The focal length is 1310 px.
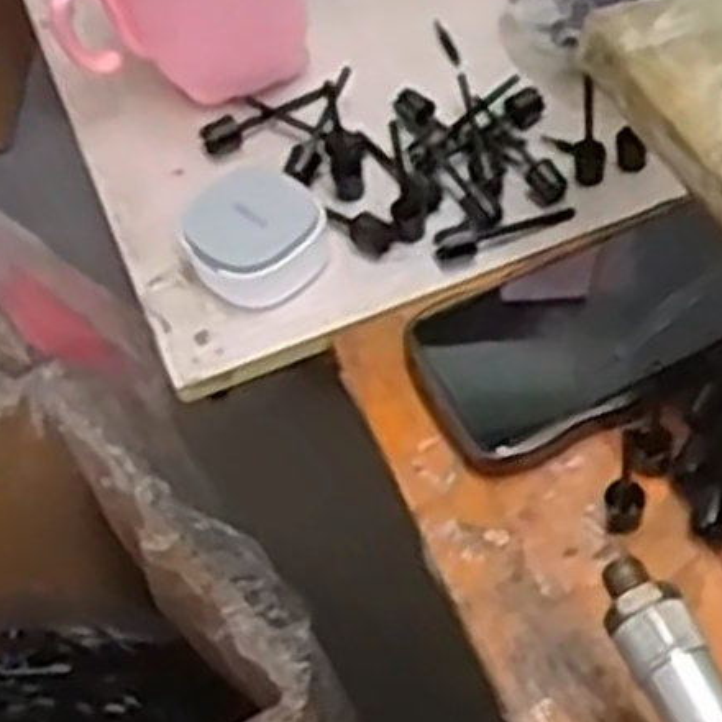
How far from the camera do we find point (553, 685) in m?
0.436

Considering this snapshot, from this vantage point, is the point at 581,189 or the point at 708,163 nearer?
the point at 708,163

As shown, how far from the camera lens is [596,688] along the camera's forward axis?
434 millimetres

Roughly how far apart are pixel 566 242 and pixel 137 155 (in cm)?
20.3

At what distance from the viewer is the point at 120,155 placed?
24.23 inches

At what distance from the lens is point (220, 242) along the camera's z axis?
0.543 metres

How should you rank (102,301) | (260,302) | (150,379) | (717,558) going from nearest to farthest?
(717,558) < (260,302) < (150,379) < (102,301)

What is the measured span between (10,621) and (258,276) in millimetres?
552

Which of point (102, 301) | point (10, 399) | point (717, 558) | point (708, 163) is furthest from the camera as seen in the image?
point (102, 301)

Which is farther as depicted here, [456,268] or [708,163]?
[456,268]

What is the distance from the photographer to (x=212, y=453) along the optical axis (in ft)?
4.186

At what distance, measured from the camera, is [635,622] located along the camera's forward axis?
0.367 metres

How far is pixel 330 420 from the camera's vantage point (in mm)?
1262

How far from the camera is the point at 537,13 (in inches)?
24.38

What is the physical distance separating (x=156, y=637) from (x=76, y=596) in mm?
97

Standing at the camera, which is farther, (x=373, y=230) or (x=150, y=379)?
(x=150, y=379)

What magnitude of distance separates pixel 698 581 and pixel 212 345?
0.722ft

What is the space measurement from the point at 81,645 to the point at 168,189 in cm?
56.3

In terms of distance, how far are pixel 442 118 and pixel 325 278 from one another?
0.317 ft

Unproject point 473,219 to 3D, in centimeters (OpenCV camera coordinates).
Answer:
(4.8, -6.0, 55.4)

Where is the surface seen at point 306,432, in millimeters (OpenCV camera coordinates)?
(-51, 68, 1266)

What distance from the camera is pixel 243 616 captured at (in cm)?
76.2

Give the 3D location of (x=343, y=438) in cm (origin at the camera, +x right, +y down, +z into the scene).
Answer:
(-1.5, 7.5, 126.3)
